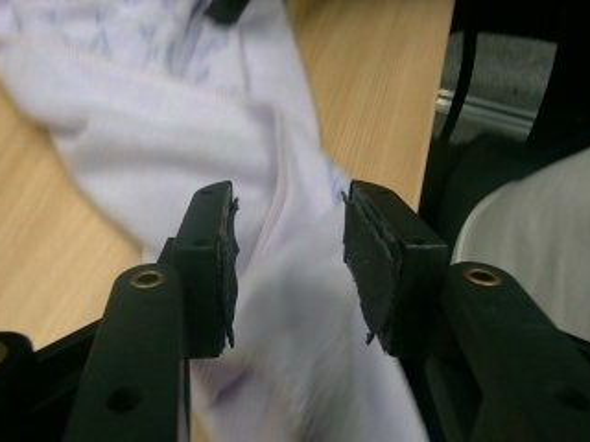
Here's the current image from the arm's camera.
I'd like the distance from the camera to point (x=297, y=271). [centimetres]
Roughly 19.1 cm
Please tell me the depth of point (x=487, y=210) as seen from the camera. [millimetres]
Roughly 260 mm
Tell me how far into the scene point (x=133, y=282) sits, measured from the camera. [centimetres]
Roughly 7.3 cm
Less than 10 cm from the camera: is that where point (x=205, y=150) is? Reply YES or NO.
NO
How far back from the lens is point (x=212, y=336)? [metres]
Roughly 0.082 m
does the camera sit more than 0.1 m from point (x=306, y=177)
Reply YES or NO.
YES
